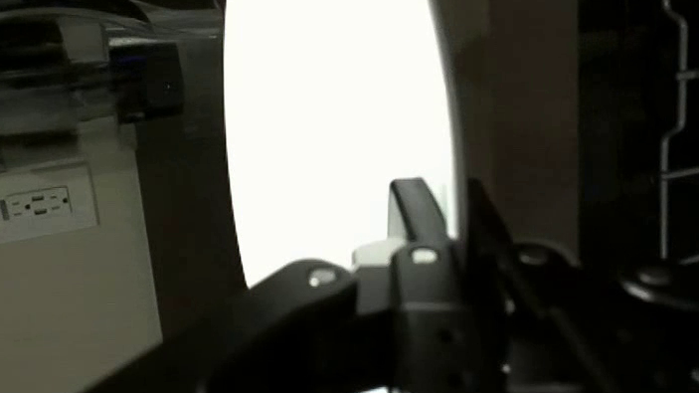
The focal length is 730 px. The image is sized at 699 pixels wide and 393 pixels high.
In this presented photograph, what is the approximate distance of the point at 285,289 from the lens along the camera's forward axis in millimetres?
118

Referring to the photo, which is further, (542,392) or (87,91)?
(87,91)

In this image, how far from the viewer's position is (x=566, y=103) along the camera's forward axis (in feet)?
0.946

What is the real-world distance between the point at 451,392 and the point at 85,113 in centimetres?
64.4

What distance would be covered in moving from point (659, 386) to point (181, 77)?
645mm

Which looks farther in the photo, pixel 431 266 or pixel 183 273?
pixel 183 273

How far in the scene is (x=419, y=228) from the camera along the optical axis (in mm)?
145

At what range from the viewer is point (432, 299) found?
0.115 meters

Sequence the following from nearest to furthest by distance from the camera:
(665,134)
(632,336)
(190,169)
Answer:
(632,336)
(665,134)
(190,169)

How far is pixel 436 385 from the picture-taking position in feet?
0.297

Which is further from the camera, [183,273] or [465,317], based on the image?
[183,273]

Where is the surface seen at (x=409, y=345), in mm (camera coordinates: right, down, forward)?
(8, 20, 98)

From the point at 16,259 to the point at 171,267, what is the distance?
17.8 centimetres

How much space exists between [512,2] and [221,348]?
0.206m

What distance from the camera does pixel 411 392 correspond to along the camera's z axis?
8.9 cm

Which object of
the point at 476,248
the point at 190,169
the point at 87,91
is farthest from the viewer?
the point at 190,169

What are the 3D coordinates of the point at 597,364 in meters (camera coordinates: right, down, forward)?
(0.032, 0.022, 0.097)

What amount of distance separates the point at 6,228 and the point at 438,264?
2.638 ft

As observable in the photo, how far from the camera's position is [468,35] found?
285 millimetres

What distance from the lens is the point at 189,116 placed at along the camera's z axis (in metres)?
0.718

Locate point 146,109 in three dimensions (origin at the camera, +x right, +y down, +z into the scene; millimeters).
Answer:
(-197, -84, 693)

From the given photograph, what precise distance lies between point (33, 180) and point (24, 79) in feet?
0.735

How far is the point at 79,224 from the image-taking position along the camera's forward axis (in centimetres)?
84.8
